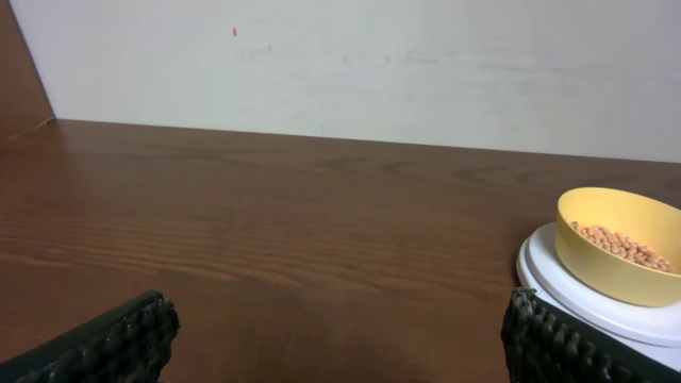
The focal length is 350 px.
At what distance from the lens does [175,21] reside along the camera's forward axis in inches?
20.55

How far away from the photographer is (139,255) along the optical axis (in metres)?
0.333

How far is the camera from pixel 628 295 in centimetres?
25.9

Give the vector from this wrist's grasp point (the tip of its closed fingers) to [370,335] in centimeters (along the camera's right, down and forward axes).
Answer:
(2.3, 8.0, 17.7)

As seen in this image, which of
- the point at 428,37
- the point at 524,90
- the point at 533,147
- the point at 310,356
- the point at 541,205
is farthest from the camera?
the point at 533,147

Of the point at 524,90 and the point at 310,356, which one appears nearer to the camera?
the point at 310,356

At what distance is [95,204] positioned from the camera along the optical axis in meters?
0.398

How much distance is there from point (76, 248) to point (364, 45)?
451 mm

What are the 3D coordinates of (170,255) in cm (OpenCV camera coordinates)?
(-16.8, 6.2, 33.6)

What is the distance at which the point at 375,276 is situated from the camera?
32.9 centimetres

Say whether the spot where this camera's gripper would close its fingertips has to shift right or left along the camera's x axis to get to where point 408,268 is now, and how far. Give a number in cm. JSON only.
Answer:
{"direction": "right", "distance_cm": 6.5}

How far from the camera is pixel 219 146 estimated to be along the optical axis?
551 mm

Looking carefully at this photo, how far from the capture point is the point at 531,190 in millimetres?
486

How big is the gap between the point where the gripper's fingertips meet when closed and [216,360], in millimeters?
198

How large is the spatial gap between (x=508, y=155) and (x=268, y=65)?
1.390 ft

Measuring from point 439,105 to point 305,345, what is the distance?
0.446 metres

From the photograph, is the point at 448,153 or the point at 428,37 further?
the point at 448,153

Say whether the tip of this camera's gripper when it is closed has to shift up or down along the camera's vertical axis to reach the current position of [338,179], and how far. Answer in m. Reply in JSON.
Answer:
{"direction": "up", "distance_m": 0.052}

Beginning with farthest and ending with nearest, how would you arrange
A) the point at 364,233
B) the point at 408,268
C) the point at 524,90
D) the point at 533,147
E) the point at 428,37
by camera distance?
the point at 533,147 > the point at 524,90 > the point at 428,37 > the point at 364,233 > the point at 408,268

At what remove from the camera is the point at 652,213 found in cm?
31.1

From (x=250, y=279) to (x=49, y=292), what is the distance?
0.167 meters

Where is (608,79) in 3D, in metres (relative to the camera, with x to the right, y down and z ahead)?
(0.420, -0.179, 0.541)

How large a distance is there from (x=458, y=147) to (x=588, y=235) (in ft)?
1.021

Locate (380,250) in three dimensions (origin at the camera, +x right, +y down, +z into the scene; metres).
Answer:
(0.039, 0.060, 0.359)

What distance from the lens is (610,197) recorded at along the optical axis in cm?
32.5

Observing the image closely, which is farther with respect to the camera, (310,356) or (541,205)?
(541,205)

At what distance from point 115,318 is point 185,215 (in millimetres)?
345
